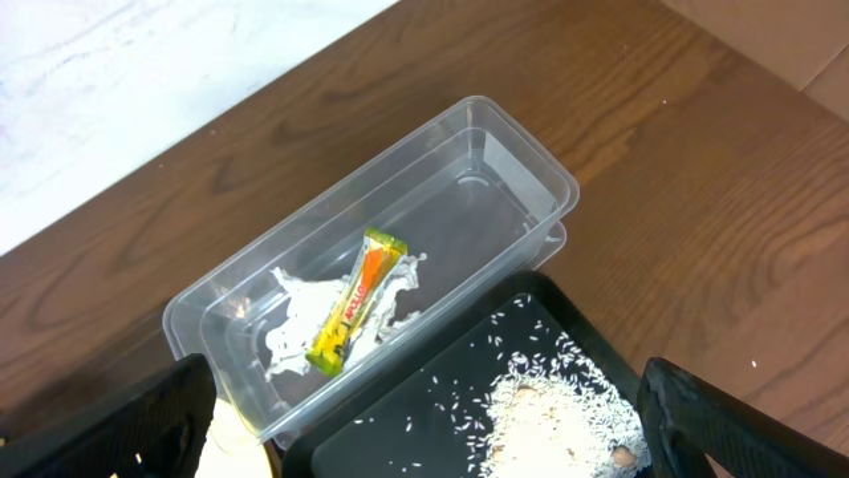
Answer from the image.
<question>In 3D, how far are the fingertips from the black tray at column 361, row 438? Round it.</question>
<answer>about 31 centimeters</answer>
